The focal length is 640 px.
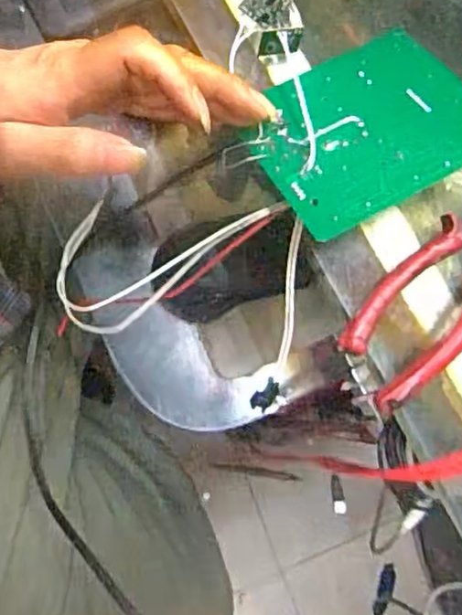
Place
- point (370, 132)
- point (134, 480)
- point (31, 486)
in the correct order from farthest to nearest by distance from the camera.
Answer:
point (134, 480), point (31, 486), point (370, 132)

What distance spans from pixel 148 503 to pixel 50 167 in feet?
1.250

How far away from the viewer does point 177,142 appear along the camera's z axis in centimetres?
45.7

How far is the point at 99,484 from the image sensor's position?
1.846ft

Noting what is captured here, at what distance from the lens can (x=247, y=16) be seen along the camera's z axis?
33.2 centimetres

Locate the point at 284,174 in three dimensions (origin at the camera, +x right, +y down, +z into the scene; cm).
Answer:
(2.6, -6.6, 31.0)

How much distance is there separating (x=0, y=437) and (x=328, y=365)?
260 mm

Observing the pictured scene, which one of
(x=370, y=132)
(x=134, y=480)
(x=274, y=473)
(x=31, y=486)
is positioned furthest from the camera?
(x=274, y=473)

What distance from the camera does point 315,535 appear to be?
117.0 cm

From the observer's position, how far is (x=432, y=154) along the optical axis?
309 mm

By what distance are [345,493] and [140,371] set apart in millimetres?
819

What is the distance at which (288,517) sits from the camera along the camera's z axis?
1195 millimetres

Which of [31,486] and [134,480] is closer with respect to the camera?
[31,486]

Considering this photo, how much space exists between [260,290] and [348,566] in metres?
0.818

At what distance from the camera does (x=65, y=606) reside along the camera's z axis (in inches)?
19.34

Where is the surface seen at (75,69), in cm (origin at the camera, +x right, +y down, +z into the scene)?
(-7.1, -10.8, 27.0)

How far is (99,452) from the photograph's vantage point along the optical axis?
58.3cm

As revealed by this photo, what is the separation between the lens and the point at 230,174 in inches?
17.67

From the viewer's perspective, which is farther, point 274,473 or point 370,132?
point 274,473

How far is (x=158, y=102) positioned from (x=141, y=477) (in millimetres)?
381

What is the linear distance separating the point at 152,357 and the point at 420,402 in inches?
6.95

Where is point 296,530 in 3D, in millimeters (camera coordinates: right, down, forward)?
(99, 350, 1182)
